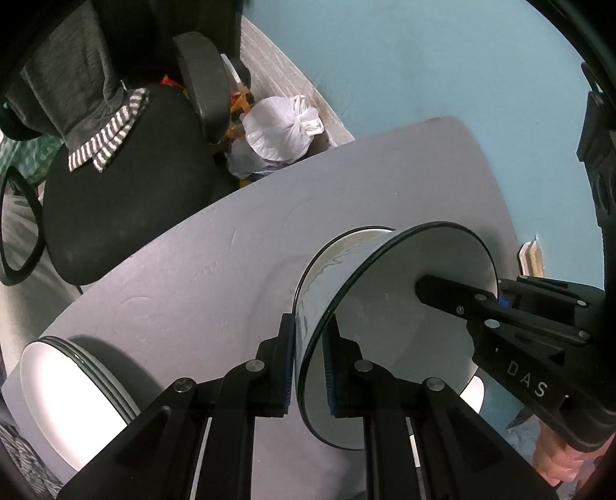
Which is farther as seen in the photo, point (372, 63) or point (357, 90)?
point (357, 90)

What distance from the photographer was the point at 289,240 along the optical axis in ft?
0.61

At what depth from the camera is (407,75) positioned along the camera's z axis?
0.917 feet

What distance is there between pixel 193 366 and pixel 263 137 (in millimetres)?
566

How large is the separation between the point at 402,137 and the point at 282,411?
268 mm

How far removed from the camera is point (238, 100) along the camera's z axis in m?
0.56

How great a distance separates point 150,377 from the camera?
0.15m

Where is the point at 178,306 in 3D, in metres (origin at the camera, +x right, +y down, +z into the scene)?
(-0.102, 0.037, 0.164)

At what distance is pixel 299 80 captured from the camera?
53.5 cm

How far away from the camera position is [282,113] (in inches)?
20.54

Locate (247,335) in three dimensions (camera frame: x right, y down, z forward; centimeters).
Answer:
(-4.7, 6.0, 17.6)

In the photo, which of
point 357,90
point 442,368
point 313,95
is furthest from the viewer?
point 313,95

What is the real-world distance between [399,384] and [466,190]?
27.3 centimetres

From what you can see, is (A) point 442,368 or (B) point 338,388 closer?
(B) point 338,388

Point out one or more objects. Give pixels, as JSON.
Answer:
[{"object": "bowl", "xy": [389, 331]}]

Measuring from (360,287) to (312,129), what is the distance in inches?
20.65

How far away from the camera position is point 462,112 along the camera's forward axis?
24.6 centimetres

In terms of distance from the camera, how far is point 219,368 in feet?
0.55
